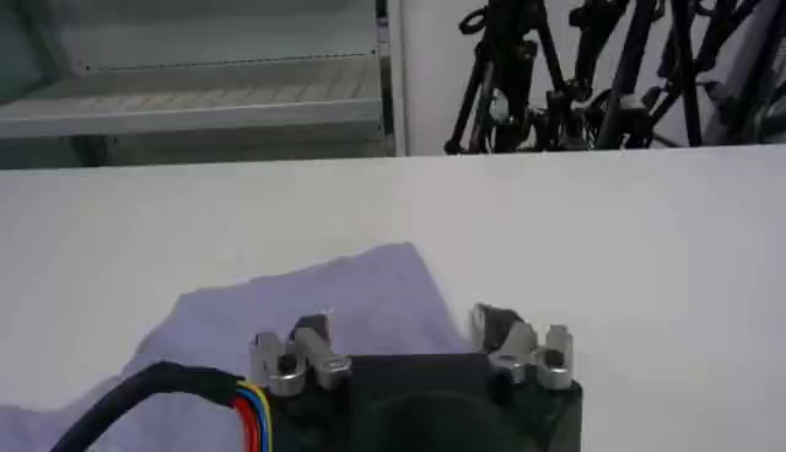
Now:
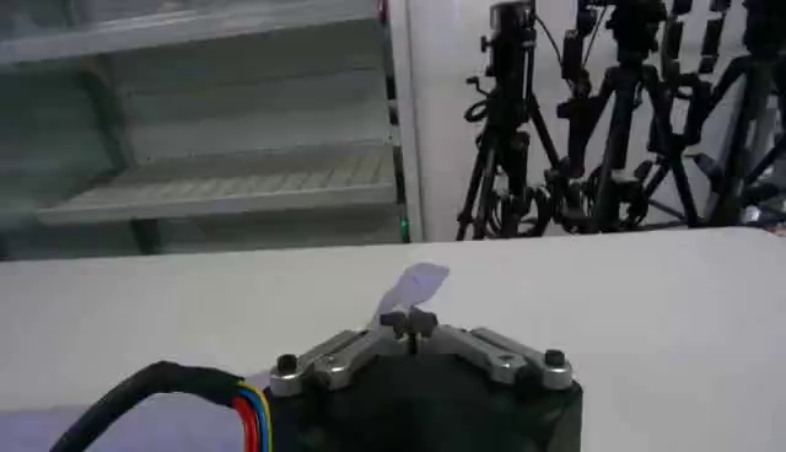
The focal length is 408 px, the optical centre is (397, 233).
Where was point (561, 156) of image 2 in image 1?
[567, 76]
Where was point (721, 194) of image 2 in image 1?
[732, 125]
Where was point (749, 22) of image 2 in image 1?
out of view
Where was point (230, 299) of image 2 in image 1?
[173, 219]
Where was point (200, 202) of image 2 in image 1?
[151, 115]
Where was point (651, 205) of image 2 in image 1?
[654, 138]
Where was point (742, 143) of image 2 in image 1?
[768, 64]
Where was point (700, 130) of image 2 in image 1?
[716, 54]
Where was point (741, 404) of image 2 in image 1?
out of view
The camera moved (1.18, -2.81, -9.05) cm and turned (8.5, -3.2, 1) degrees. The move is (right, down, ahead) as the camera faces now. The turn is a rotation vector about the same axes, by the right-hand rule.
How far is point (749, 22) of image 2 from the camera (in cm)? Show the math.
Same point in image 1: out of view, so can't triangulate
Depth: about 84.9 cm
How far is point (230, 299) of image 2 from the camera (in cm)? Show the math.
Same point in image 1: (173, 219)
Lens distortion: small
Without the rotation = (173, 219) rotated by (-8.5, 3.2, -1) degrees = (201, 283)
Disparity in x = 201 - 230 = -29 px
Pixels from centre = 201 - 397 = -196 px
Depth = (focal length * move right - pixels from centre * move ahead) / disparity = (408 * 1.18 - (-196) * (-9.05)) / (-29) = (481.44 - 1773.8) / (-29) = -1292.36 / (-29) = 44.6 cm
